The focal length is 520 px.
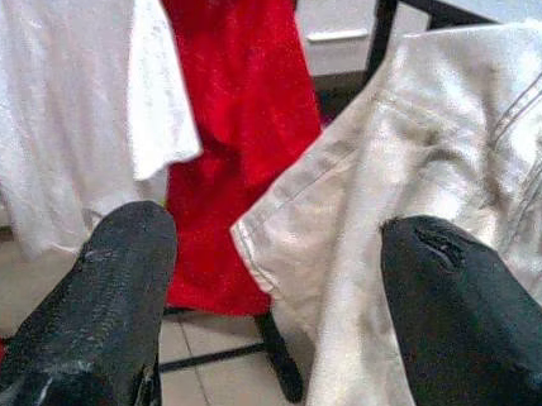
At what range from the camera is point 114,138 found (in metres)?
0.629

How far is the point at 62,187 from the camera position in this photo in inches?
29.56

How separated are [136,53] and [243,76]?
133mm

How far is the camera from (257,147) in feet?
2.104

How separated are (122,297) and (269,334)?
38.44 inches

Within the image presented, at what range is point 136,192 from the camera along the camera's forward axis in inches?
26.69

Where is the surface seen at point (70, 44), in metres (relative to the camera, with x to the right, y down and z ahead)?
(-0.241, -0.190, 0.598)

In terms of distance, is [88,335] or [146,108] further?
[146,108]

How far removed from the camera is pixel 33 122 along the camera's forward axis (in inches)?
27.15

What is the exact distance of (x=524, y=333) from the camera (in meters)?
0.066

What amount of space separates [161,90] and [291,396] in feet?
2.009

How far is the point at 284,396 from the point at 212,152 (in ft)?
1.608

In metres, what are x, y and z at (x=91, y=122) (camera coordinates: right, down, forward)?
(-0.230, -0.104, 0.645)

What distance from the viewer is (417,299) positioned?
8.5 centimetres

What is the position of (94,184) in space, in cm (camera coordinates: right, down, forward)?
(-24.9, -2.7, 71.0)

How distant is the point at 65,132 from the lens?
0.687 metres

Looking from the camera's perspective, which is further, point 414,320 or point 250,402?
point 250,402

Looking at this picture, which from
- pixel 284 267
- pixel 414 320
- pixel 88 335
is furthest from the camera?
pixel 284 267

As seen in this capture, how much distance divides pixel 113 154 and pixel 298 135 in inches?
9.30

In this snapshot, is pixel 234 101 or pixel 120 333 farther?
pixel 234 101

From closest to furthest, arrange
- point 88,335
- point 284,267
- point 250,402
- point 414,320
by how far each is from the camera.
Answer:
1. point 88,335
2. point 414,320
3. point 284,267
4. point 250,402

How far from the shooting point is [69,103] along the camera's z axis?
25.75 inches

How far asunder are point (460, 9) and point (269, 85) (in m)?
0.238
